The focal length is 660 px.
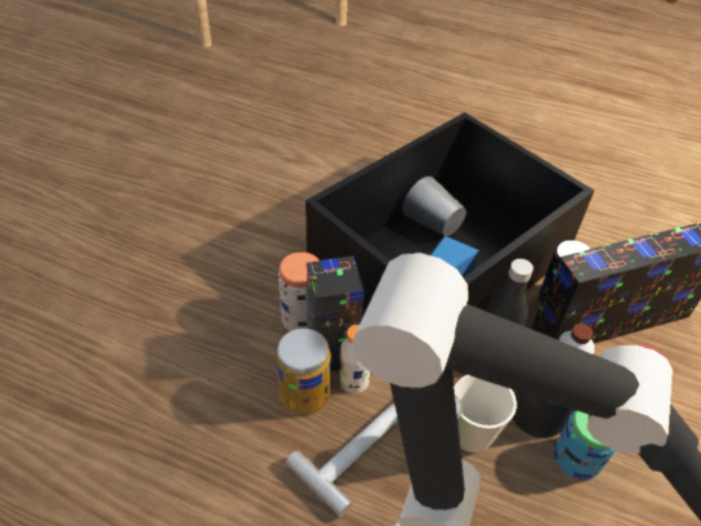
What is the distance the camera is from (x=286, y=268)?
3.442 ft

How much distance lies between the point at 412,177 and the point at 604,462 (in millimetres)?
617

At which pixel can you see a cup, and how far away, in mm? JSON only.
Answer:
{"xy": [433, 206], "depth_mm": 1249}

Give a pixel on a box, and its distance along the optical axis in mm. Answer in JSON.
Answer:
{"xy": [634, 281], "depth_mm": 1025}

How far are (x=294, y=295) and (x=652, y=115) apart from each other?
42.32 inches

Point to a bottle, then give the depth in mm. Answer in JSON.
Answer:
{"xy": [351, 366], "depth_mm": 1000}

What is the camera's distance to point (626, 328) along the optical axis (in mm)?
1132

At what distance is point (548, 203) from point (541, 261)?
122mm

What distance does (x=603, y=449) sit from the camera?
2.942ft

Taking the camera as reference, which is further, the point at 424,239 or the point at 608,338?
the point at 424,239

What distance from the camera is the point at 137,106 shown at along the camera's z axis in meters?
1.568

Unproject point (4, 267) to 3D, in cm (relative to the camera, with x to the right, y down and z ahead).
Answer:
(-62.9, 0.9, 121.0)

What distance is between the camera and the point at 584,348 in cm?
101.1

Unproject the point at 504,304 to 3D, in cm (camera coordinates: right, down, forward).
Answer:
(22.7, 6.2, 97.4)

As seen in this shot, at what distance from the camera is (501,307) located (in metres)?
0.978

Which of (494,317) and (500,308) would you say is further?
(500,308)

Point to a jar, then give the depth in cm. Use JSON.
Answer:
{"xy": [303, 371], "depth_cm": 93.6}

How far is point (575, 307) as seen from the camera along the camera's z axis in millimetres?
1023

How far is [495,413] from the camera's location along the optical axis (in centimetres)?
99.2

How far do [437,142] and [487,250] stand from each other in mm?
228

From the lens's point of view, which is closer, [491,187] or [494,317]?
[494,317]
